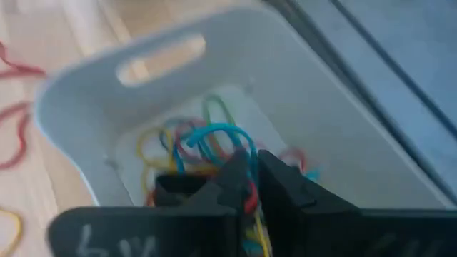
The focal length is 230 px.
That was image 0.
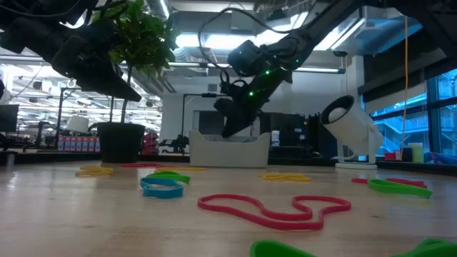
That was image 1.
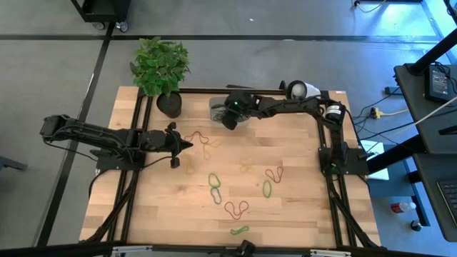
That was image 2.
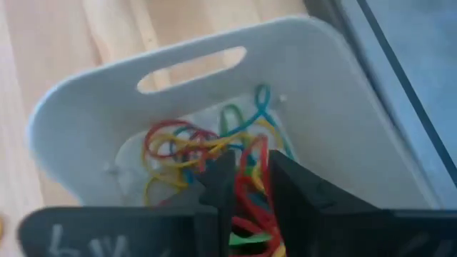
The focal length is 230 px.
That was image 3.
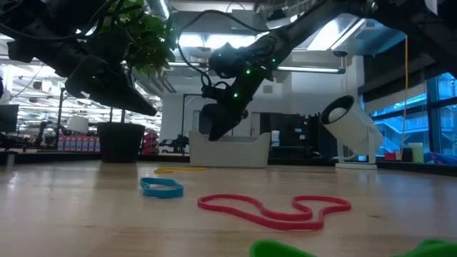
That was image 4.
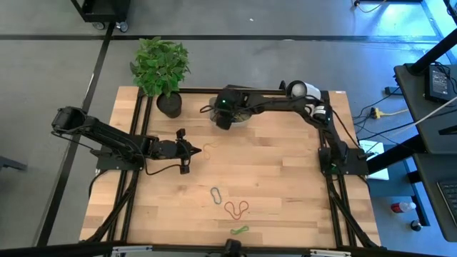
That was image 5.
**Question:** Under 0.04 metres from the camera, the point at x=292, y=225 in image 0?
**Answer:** no

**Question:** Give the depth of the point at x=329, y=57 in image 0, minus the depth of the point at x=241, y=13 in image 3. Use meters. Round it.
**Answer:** 0.04 metres

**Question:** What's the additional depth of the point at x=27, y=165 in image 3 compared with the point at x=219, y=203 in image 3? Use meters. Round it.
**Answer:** about 0.08 metres

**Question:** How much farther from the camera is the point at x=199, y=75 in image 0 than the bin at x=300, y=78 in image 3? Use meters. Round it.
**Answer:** 0.03 metres

